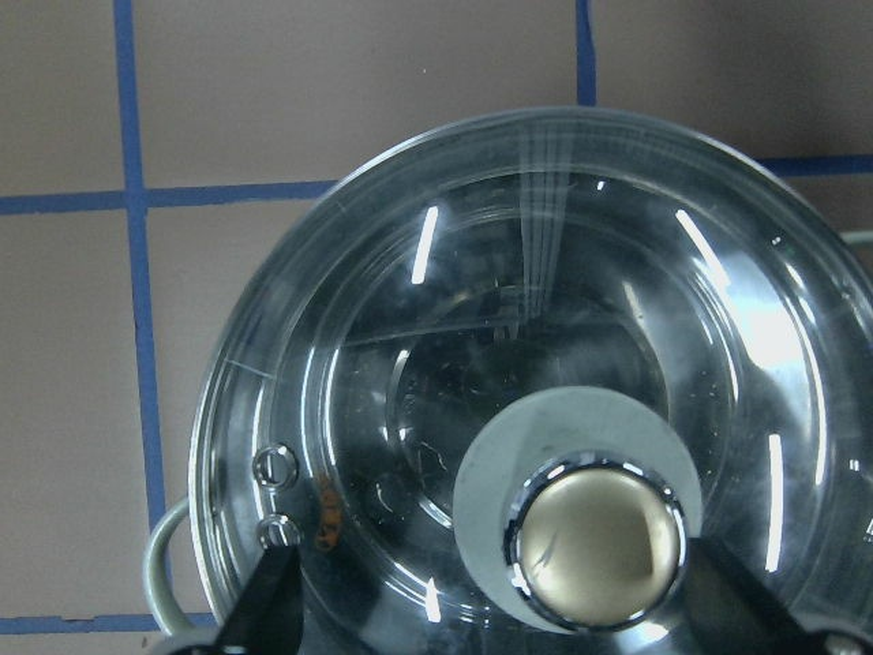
### Does the knob seen at (595, 546) lie on the left-hand or right-hand side of the gripper?
right

